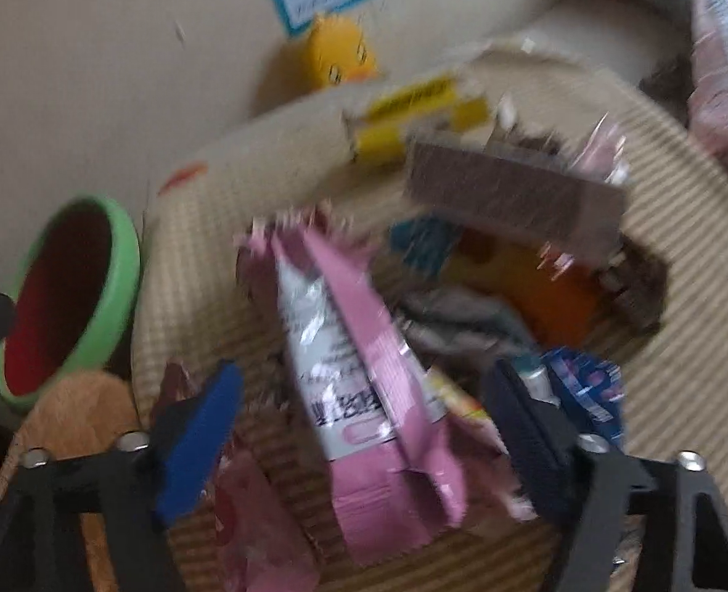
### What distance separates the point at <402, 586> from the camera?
Approximately 6.2 inches

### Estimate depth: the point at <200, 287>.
Approximately 10.9 inches

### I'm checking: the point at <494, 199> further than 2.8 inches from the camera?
Yes

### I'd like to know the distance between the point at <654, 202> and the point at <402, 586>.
Approximately 12.5 inches

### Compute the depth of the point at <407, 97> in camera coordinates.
Approximately 10.2 inches

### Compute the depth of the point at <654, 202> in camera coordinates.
Approximately 9.0 inches

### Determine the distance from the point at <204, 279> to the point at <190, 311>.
Approximately 1.1 inches

